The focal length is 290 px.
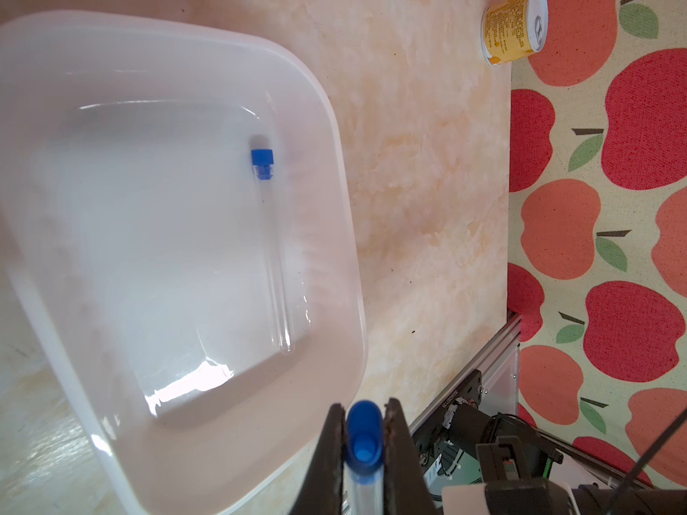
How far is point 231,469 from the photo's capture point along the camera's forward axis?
200 millimetres

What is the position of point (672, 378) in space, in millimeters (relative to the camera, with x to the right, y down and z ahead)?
(575, 197, 481)

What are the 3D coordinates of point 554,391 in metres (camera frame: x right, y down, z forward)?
(0.485, 0.287, 0.645)

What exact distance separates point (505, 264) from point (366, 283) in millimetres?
385

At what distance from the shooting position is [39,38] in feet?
0.35

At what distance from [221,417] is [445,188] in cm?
35.6

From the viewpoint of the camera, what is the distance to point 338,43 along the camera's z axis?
0.26 meters

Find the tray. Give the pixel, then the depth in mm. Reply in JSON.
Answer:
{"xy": [344, 232], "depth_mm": 209}

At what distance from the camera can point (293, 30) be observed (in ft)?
0.76

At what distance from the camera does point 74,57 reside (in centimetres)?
12.2

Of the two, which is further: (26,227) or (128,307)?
(128,307)

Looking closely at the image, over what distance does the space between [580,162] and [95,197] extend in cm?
67.5

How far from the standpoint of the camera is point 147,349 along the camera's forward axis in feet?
0.64

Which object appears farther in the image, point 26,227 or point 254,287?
point 254,287

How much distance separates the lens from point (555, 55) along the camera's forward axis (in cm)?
49.2

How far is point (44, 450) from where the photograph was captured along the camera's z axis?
173mm

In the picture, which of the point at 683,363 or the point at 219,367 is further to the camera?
the point at 683,363

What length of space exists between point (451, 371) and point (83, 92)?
0.52m
